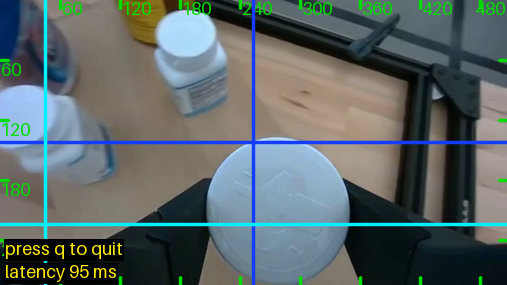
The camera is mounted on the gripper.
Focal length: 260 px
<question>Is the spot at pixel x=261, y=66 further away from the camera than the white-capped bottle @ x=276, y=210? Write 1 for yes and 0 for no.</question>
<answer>1</answer>
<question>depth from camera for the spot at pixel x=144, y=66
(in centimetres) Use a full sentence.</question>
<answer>The distance from the camera to the spot at pixel x=144, y=66 comes out to 25.2 cm.</answer>
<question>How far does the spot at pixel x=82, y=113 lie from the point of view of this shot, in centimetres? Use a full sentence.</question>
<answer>Measured from the camera, the spot at pixel x=82, y=113 is 18.0 cm away.</answer>
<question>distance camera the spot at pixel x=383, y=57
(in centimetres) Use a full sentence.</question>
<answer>The spot at pixel x=383, y=57 has a depth from the camera of 32.3 cm.</answer>
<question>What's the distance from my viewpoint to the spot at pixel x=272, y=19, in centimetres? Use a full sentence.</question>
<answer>By my estimate, the spot at pixel x=272, y=19 is 32.0 cm from the camera.</answer>
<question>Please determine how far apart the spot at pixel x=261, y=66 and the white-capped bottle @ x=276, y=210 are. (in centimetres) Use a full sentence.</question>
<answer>The distance of the spot at pixel x=261, y=66 from the white-capped bottle @ x=276, y=210 is about 25.9 cm.</answer>
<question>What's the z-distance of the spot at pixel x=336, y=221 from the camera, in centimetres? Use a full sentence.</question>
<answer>The spot at pixel x=336, y=221 is at a depth of 8.6 cm.</answer>
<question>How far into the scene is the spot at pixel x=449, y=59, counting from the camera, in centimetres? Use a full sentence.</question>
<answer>The camera is separated from the spot at pixel x=449, y=59 by 156.9 cm.</answer>
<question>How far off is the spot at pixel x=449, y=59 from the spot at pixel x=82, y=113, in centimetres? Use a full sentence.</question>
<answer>The vector from the spot at pixel x=82, y=113 to the spot at pixel x=449, y=59 has a length of 199.2 cm.</answer>
